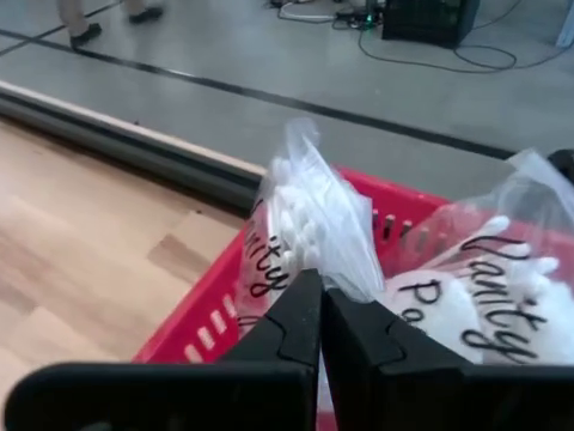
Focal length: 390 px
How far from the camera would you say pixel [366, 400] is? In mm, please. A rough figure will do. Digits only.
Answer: 65
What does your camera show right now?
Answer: It shows my gripper above a red basket with clear bags of white cotton-like items labelled by hand, next to a light wooden surface.
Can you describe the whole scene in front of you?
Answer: My dark gripper is over a red plastic basket holding clear plastic bags of white items, with black handwriting on the bags. A light wood surface is on the left. Behind it is a grey floor with black lines, some cables and the lower legs of someone in dark shoes.
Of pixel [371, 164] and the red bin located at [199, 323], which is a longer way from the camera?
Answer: pixel [371, 164]
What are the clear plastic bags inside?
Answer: A red basket.
